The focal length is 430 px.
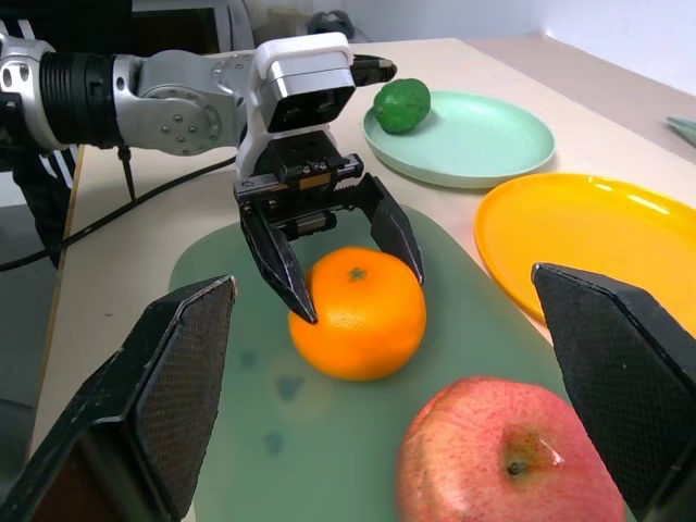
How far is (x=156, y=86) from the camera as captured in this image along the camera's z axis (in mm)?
251

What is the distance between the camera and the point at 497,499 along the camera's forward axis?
0.14 m

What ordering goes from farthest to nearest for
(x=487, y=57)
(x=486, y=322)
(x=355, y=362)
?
(x=487, y=57)
(x=486, y=322)
(x=355, y=362)

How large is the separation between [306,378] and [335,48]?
6.67 inches

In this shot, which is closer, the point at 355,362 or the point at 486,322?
the point at 355,362

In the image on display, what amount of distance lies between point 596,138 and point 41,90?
519 millimetres

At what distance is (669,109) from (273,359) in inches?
23.95

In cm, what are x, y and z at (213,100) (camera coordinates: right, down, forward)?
(-7.8, -9.7, 25.8)

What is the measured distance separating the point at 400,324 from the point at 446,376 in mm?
51

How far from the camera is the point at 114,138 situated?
0.27 meters

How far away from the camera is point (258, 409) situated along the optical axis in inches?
8.84

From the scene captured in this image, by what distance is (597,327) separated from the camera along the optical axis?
7.7cm

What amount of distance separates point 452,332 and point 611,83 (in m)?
0.58

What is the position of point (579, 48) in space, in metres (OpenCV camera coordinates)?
(0.410, -0.367, 0.735)

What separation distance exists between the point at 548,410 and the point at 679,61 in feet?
2.13

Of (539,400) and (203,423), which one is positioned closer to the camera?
(203,423)

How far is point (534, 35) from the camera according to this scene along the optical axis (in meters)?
0.77

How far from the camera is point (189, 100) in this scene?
0.26 m

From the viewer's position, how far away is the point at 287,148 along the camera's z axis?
0.23 meters

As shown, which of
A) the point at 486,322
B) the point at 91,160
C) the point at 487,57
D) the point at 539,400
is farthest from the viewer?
the point at 487,57

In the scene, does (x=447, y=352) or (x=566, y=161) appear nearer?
(x=447, y=352)

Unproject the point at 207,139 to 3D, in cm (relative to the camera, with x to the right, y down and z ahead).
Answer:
(-8.9, -7.9, 28.1)

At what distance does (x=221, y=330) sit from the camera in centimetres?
9.0
